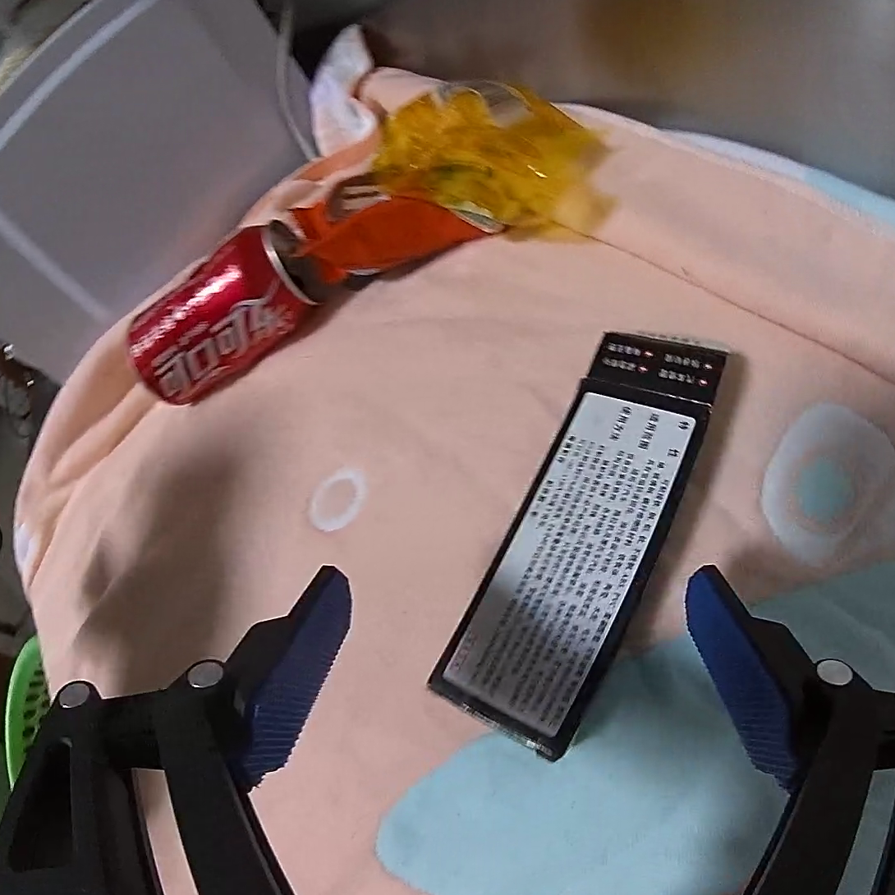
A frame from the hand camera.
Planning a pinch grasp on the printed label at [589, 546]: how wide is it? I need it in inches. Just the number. 1.4
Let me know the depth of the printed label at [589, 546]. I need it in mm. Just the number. 136
